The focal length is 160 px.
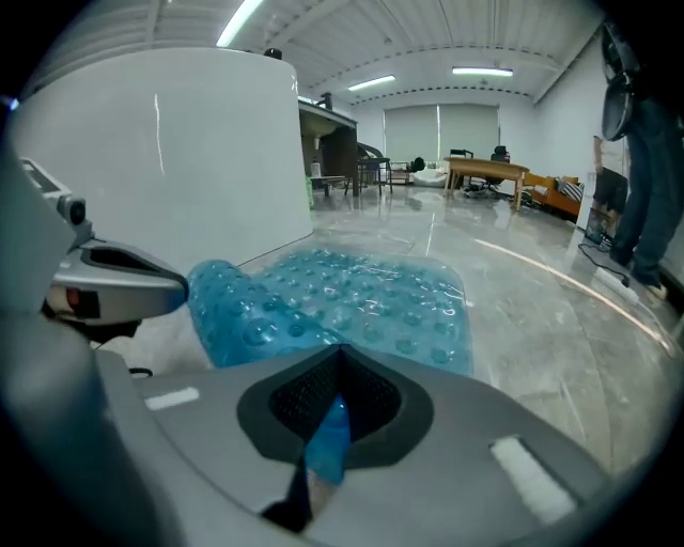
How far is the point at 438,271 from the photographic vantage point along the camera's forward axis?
0.280 meters

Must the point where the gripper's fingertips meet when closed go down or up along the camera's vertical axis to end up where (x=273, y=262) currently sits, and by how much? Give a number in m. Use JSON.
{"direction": "up", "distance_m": 0.069}

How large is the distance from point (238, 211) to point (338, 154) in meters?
1.536

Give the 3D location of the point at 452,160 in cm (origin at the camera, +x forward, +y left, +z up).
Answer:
(135.5, -119.5, 117.1)

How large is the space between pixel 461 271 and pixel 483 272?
0.180 ft

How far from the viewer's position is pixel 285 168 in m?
0.413

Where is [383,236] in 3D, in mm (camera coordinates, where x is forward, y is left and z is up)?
(485, -127, 100)

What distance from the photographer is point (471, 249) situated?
0.369 m

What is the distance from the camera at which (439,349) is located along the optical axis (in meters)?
0.149

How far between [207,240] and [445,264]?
528 mm

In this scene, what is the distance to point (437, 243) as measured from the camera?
16.49 inches

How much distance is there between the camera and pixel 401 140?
401.9 cm

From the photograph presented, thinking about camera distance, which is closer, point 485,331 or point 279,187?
point 485,331

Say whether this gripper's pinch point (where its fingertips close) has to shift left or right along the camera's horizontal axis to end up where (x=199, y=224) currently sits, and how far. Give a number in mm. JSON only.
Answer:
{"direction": "left", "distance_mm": 307}

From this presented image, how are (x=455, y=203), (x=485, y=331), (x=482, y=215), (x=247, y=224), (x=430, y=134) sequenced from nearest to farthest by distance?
(x=485, y=331) < (x=247, y=224) < (x=482, y=215) < (x=455, y=203) < (x=430, y=134)

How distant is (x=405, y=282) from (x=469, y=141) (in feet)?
17.430

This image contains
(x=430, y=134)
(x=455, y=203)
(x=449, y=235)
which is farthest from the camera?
(x=430, y=134)

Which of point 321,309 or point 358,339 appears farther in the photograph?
point 321,309

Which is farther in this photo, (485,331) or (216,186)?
(216,186)

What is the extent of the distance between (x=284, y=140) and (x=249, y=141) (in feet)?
0.361

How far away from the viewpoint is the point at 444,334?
0.164 meters

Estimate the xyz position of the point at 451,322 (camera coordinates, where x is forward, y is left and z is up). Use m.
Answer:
(0.178, -0.139, -0.067)

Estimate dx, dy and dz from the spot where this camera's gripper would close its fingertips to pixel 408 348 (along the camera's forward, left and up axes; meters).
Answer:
(0.049, -0.078, -0.032)

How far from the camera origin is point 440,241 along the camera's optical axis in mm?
425

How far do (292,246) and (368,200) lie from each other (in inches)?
39.76

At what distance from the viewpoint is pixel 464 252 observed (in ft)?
1.167

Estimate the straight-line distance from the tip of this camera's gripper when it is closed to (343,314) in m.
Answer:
0.102
